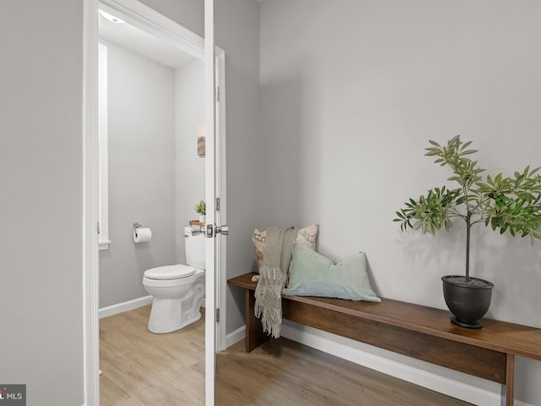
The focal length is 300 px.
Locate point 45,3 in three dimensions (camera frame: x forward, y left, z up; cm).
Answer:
(135, 103, 91)

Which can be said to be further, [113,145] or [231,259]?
[113,145]

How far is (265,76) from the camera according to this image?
8.26 ft

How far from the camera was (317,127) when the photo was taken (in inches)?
88.5

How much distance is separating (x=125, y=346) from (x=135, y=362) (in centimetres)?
29

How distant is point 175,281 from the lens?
8.08 ft

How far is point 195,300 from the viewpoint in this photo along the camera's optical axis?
9.09 ft

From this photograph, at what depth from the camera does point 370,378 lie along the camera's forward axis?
1891mm

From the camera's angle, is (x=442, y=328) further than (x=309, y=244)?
No

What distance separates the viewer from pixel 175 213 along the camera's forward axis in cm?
345

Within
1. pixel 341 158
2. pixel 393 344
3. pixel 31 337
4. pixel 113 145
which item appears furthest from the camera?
pixel 113 145

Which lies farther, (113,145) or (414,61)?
(113,145)

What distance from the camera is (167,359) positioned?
204cm

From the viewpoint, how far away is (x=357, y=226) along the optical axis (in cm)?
207

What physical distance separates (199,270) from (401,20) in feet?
8.19

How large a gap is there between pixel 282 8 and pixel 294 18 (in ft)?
0.54

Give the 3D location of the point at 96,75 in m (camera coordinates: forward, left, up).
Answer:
(1.56, 0.91, 0.67)

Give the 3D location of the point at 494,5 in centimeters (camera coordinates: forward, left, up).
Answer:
(163, -119, 105)

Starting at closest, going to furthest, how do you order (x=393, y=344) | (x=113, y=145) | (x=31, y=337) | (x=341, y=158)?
1. (x=31, y=337)
2. (x=393, y=344)
3. (x=341, y=158)
4. (x=113, y=145)

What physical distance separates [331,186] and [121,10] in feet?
5.48

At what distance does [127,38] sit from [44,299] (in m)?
2.49

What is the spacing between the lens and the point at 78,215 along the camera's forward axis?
4.87 ft

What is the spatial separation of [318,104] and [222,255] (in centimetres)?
132
